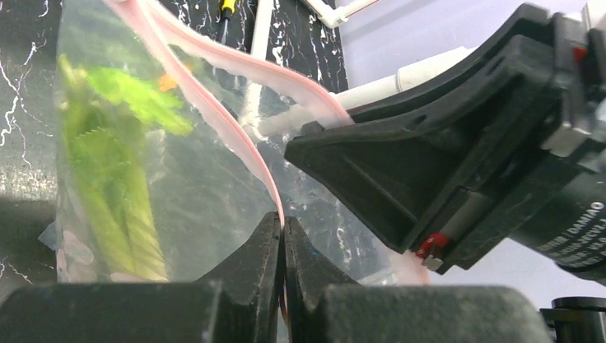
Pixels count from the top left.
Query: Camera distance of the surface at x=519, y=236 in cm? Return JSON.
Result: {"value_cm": 14.3}
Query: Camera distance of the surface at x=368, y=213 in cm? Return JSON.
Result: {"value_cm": 17.6}
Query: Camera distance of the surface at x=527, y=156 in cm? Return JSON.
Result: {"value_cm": 11.8}
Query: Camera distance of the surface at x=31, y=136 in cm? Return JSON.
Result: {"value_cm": 33.0}
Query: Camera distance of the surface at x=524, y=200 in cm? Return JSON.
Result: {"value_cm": 12.0}
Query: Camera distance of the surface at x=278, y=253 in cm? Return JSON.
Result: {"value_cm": 11.6}
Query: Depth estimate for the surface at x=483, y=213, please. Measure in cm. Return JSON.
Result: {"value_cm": 14.0}
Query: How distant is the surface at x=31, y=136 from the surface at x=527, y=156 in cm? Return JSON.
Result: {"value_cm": 39.8}
